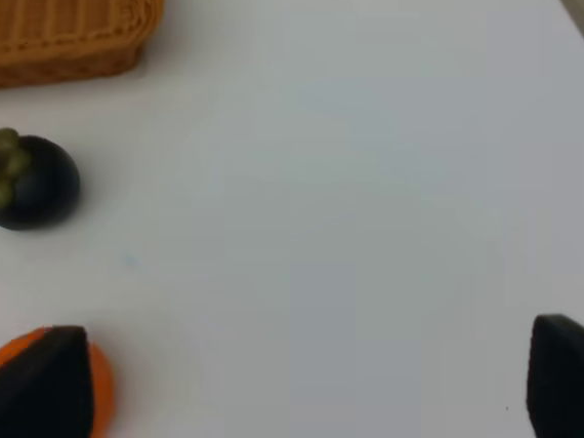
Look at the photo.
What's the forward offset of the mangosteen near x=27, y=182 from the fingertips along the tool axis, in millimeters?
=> 257 millimeters
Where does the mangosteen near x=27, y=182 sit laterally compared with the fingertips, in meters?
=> 0.163 meters to the left
